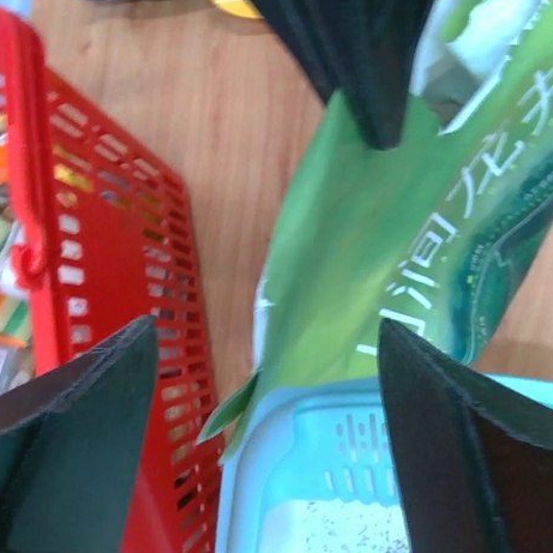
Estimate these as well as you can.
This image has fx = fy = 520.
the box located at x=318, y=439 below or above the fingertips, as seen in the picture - Below.
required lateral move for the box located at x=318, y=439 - Right.
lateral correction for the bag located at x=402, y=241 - Right by 5.4 cm.
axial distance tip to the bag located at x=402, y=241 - 6.1 cm.
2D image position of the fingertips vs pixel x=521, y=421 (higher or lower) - Higher.
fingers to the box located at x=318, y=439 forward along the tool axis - 4.4 cm.
